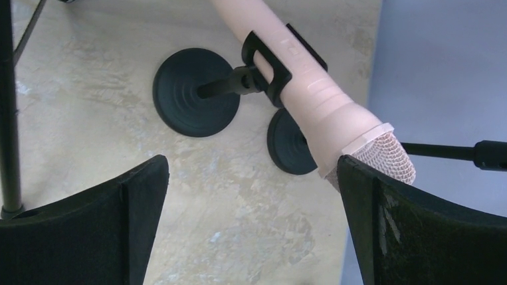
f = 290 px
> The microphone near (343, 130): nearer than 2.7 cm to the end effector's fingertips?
No
